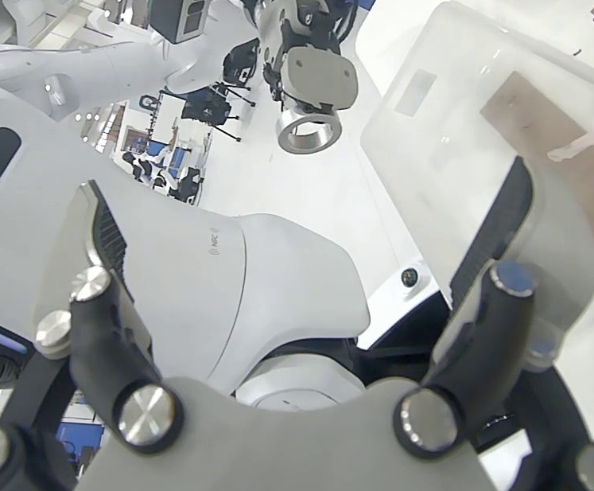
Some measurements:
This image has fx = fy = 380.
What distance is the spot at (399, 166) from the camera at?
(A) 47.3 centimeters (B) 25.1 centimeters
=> (A) 47.3 centimeters
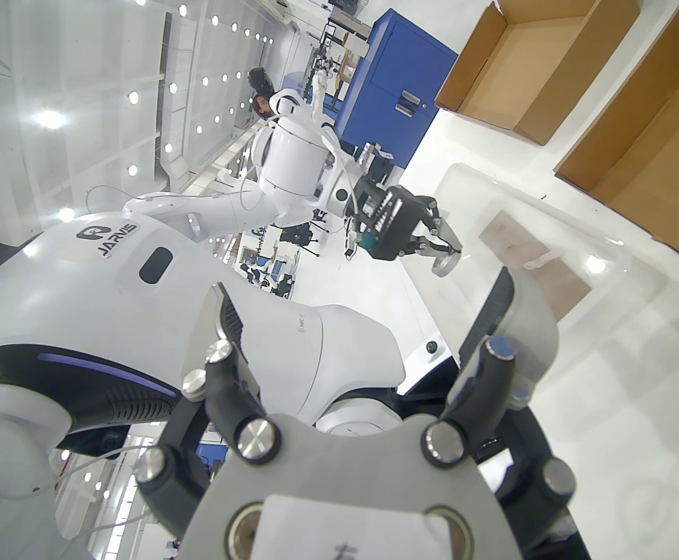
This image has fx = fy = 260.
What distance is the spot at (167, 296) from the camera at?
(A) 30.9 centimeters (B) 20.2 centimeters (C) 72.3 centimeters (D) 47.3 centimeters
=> (A) 30.9 centimeters
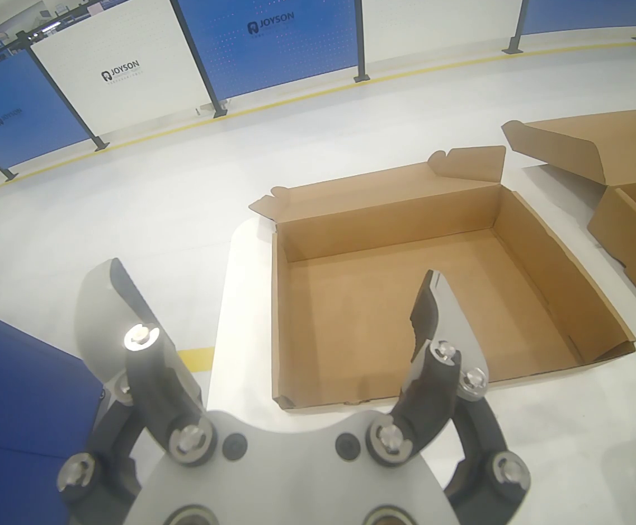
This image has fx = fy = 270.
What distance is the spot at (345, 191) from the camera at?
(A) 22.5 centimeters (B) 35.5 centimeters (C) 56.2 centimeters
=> (C) 56.2 centimeters
